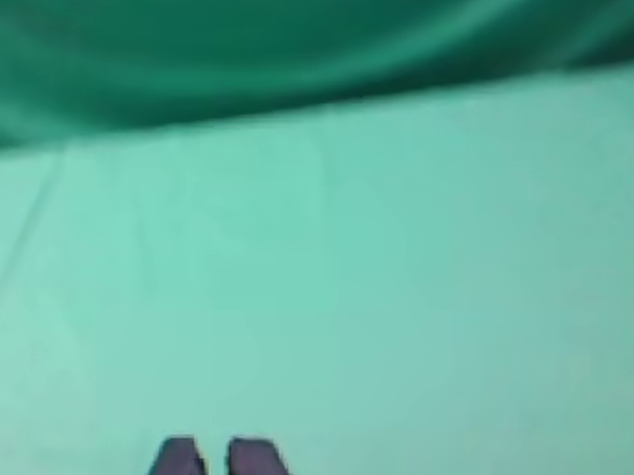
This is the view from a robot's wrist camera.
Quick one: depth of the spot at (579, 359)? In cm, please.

47.2 cm

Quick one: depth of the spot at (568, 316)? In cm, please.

49.6 cm

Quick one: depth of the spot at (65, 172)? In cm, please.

70.5 cm

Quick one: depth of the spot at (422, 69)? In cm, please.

70.4 cm

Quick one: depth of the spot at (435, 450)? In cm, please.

43.8 cm

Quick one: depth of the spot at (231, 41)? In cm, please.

69.0 cm

